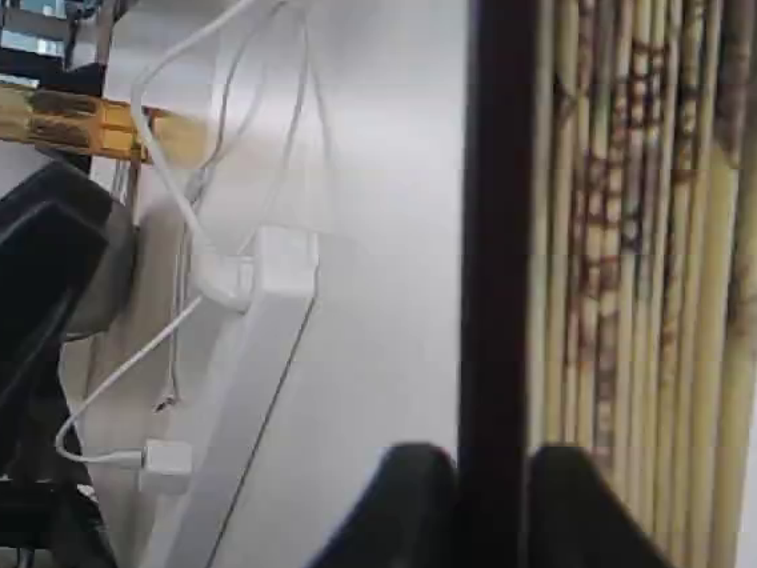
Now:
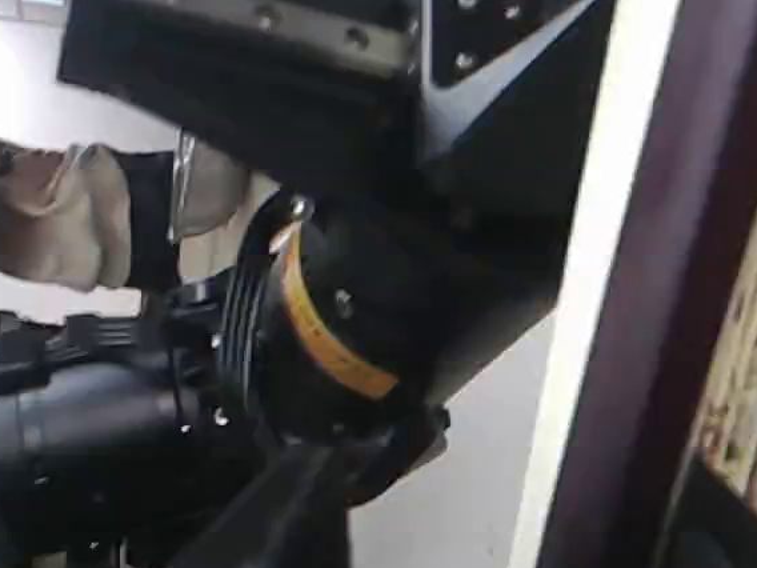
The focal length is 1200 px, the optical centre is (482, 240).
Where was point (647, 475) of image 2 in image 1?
on the gripper
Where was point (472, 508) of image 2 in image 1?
out of view
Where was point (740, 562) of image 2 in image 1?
on the gripper
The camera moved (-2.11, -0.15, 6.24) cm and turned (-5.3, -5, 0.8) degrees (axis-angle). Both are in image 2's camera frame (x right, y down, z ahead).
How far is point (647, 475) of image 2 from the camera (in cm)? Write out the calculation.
Match in image 1: it moves with the camera, so can't triangulate
Depth by eye ≈ 8.2 cm
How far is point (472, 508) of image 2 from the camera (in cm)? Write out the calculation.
Match in image 1: out of view, so can't triangulate
Depth by eye ≈ 52.2 cm
